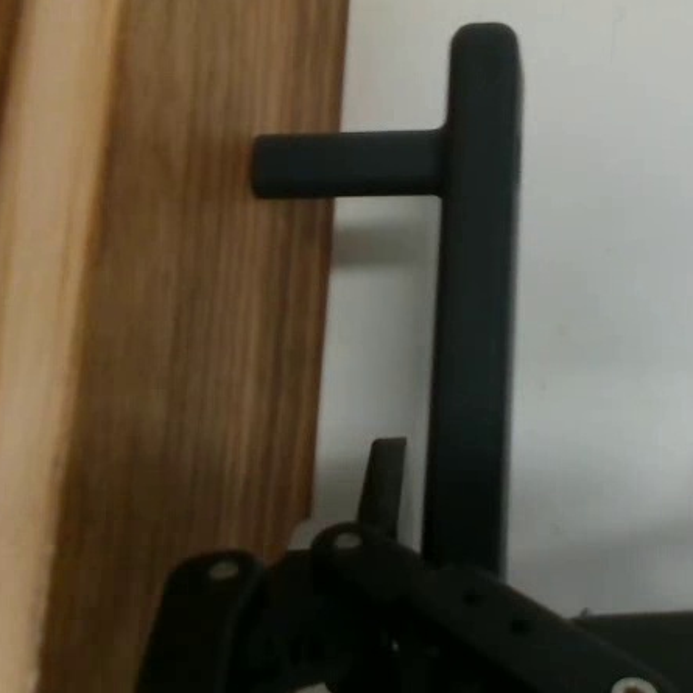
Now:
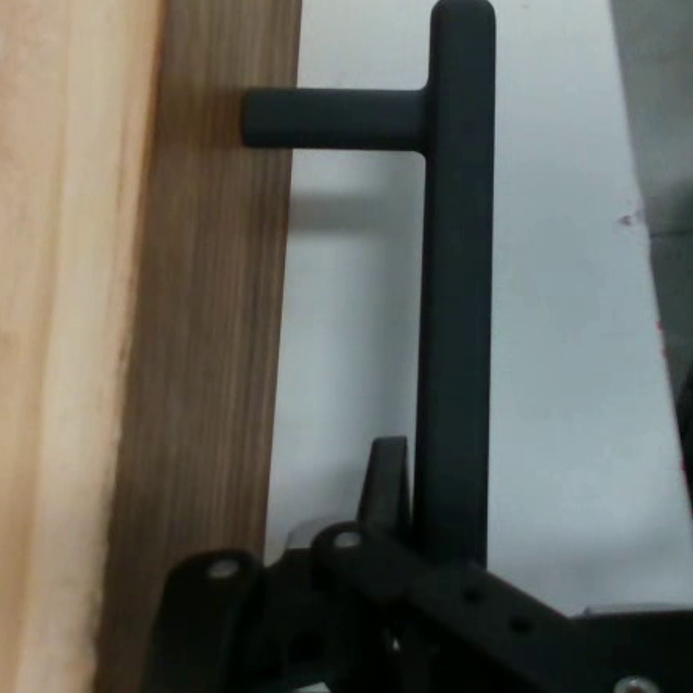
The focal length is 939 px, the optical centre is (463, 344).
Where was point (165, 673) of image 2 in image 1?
on the gripper
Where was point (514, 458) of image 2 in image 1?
out of view
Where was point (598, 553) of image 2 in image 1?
out of view
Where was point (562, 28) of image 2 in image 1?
out of view
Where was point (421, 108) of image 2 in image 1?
moved
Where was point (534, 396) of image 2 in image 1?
out of view
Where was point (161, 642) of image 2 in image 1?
on the gripper
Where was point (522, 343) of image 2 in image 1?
out of view
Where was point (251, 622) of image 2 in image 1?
on the gripper
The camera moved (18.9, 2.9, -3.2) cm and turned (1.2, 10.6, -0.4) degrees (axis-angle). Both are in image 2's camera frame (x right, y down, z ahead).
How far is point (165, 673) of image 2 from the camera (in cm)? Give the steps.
Same point in image 1: it moves with the camera, so can't triangulate
Estimated depth ≈ 10.5 cm
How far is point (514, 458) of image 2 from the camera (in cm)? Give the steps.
Same point in image 1: out of view, so can't triangulate
Estimated depth ≈ 25.3 cm
